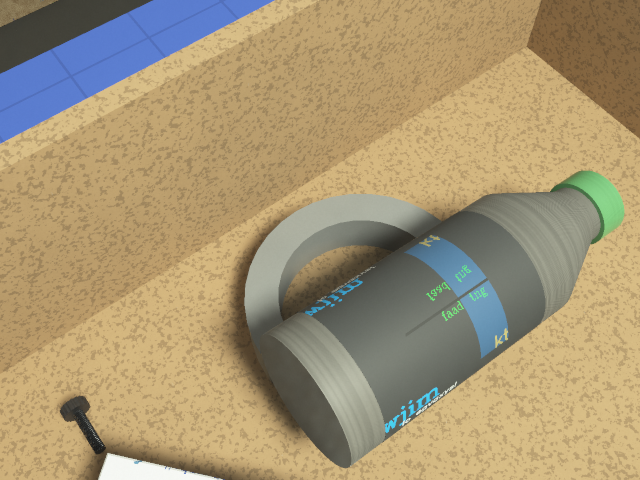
Camera-to-bottle near column 434, row 312 range? Give it in cm. Leave out the unit.
Answer:
25
How much is the distance from the bottle near column 434, row 312 to the bolt near column 78, row 415? Give it in cm. Leave out the unit.
Answer:
16
The bolt near column 78, row 415 — depth? Give it in cm. Leave out the unit.
Answer:
31
Estimate how far the surface at column 172, row 323 lies from the surface at column 342, row 110 in the physical scene. Give it in cm. Leave out the unit.
Answer:
13
Find the distance between the surface at column 495, row 384 and the camera. Give it in cm. Leave out the unit.
Answer:
32
How far apart are the surface at column 30, row 447 and the surface at column 495, row 384 in real space, point to point? Give it in cm. Leave out the unit.
Answer:
21
Next, the distance between the surface at column 144, row 317 and the surface at column 82, row 306. Give it in cm. Leave out the unit.
Answer:
3
